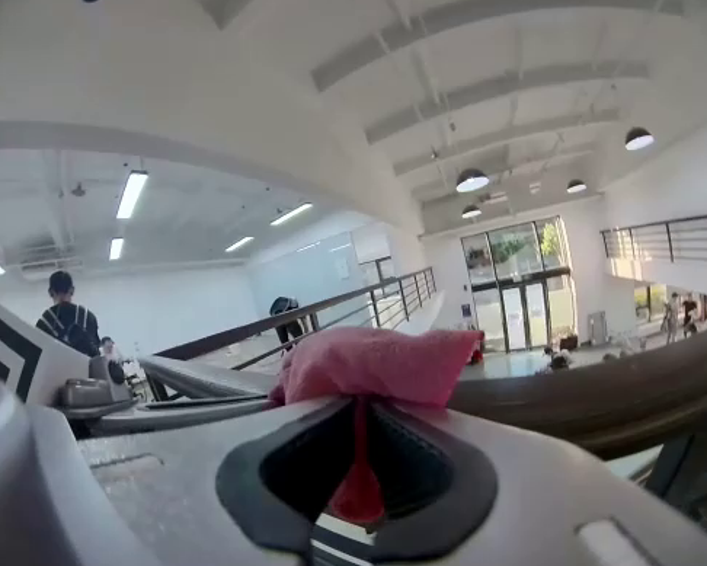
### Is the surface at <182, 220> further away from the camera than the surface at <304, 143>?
Yes

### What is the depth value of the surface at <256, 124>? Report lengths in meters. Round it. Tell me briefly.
The surface at <256, 124> sits 1.4 m from the camera.

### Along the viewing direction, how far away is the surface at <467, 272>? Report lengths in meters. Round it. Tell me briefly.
The distance from the camera to the surface at <467, 272> is 6.4 m.

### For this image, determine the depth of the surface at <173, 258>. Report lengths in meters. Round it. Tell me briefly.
The z-distance from the camera to the surface at <173, 258> is 4.8 m.

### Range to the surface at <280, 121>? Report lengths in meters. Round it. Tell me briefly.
The z-distance from the camera to the surface at <280, 121> is 1.7 m.

